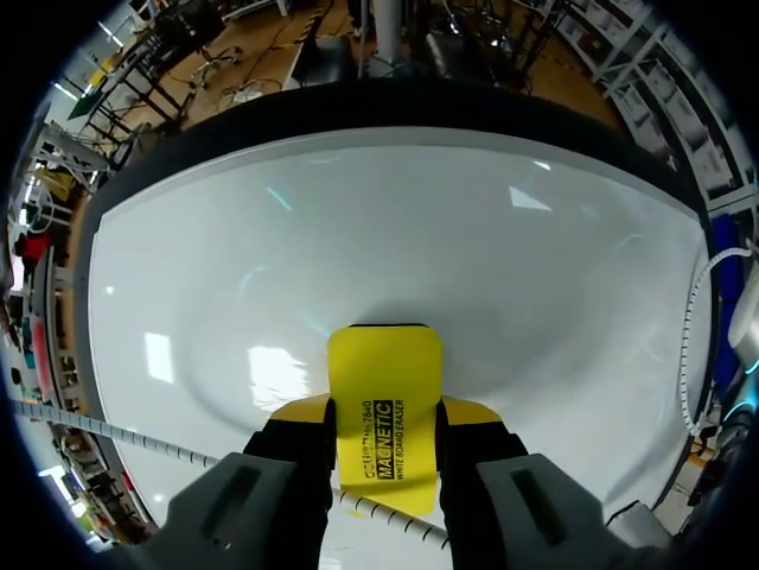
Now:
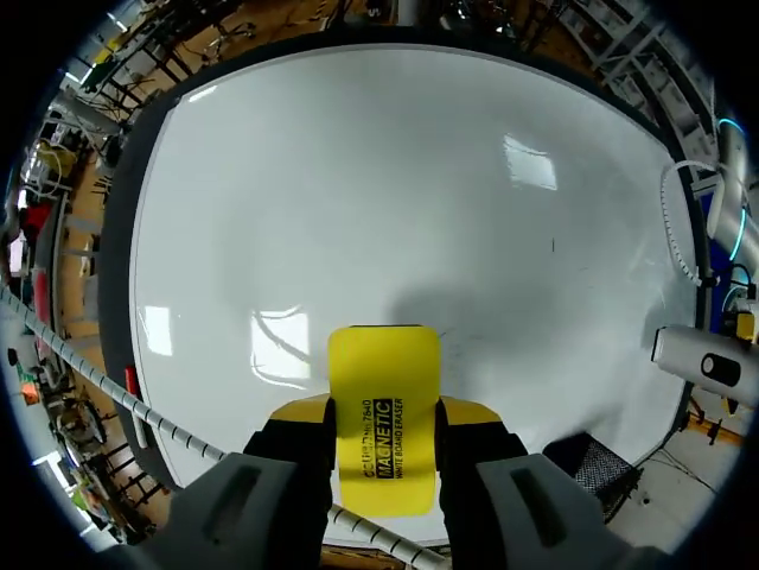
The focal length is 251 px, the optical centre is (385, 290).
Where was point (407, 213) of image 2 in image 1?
hidden
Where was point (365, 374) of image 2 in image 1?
moved
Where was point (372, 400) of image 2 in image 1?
moved
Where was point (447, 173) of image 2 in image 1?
hidden
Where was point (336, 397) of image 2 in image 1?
on the gripper
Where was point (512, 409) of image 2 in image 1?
out of view
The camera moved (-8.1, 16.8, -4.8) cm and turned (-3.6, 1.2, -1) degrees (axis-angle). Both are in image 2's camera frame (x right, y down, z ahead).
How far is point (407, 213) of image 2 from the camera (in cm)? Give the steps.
Same point in image 1: hidden, so can't triangulate
Depth by eye ≈ 17.8 cm
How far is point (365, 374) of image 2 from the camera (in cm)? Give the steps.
Same point in image 1: it moved, so can't triangulate
Depth by eye ≈ 9.6 cm
